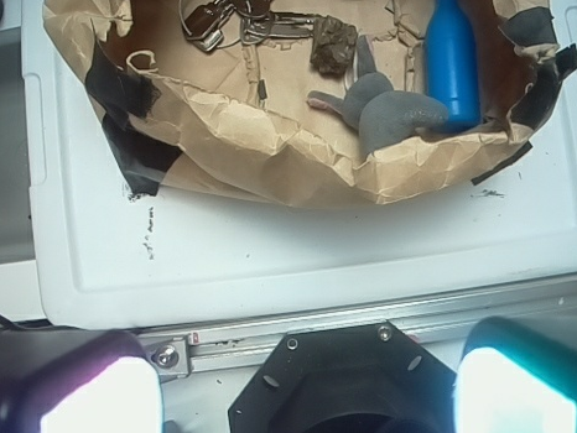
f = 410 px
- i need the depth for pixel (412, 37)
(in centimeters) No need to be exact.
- The camera is 29 centimeters from pixel (412, 37).
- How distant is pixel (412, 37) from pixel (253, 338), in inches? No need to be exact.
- Just about 10 inches.
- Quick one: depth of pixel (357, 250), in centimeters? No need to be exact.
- 29 centimeters, roughly.
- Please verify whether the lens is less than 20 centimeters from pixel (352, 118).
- no
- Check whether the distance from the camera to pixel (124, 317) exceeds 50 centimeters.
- no
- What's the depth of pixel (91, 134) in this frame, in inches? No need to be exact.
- Estimated at 12 inches.
